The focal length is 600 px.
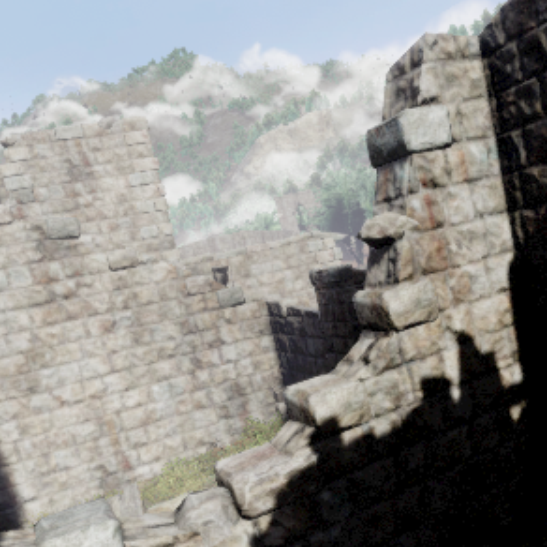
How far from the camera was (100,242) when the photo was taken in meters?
14.7

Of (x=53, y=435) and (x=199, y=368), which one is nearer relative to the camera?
(x=53, y=435)

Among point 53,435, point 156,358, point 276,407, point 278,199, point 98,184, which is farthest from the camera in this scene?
point 278,199

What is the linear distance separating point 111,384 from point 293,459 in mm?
9270

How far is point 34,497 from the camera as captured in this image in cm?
1363

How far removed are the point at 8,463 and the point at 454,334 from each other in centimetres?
1091

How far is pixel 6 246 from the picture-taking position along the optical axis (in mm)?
13965

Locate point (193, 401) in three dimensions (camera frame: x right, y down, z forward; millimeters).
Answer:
(-1974, 3310, 15129)

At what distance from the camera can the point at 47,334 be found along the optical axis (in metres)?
14.1

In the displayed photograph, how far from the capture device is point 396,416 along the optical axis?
667cm

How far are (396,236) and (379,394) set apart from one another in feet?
6.01

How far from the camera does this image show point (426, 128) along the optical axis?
23.2 ft

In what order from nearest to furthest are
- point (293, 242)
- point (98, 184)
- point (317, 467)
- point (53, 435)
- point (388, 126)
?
point (317, 467) < point (388, 126) < point (53, 435) < point (98, 184) < point (293, 242)

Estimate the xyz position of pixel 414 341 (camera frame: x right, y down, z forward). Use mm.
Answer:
(1671, 818, 6854)

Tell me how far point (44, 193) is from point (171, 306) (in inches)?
264

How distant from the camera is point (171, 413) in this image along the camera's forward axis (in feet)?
48.8

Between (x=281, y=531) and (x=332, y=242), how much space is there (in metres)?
16.9

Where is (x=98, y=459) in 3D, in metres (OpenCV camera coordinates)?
(-4.12, 4.48, 14.17)

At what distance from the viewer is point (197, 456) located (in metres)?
15.0

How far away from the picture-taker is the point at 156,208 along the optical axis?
1980cm

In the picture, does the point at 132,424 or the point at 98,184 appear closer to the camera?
the point at 132,424

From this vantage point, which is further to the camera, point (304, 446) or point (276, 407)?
point (276, 407)

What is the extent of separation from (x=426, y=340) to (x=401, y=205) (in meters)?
1.61
